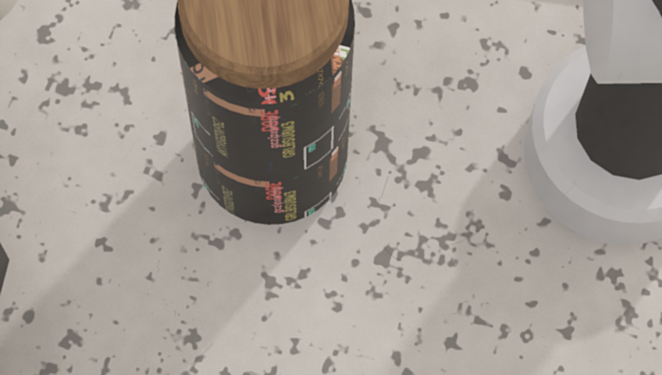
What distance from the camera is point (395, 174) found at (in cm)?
71.0

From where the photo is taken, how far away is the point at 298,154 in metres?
0.629

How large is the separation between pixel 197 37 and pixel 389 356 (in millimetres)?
179

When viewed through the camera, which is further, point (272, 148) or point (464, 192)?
point (464, 192)

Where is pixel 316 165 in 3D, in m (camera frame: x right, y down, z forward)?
(-0.005, -0.008, 0.649)

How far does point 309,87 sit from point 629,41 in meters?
0.106

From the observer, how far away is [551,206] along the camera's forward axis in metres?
0.696

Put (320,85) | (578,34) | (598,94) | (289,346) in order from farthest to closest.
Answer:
(578,34) > (289,346) > (598,94) > (320,85)

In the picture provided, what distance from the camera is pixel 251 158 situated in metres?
0.628

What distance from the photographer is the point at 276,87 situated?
1.879 feet

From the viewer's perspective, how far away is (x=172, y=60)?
72.7 centimetres

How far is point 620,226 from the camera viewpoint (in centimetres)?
67.7

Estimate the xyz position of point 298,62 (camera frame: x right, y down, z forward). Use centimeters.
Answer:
(-1.0, -4.0, 56.3)

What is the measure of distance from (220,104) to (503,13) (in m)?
0.189

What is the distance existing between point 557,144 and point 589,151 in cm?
1.3

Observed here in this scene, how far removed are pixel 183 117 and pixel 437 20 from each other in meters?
0.115

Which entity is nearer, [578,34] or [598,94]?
[598,94]

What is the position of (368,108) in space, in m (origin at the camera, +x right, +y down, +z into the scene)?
(0.015, -0.033, 0.720)

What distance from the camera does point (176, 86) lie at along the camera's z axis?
72.3cm

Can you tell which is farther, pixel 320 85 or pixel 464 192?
pixel 464 192

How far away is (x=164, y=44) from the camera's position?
0.729 metres

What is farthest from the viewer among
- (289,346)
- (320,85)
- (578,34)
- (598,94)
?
(578,34)
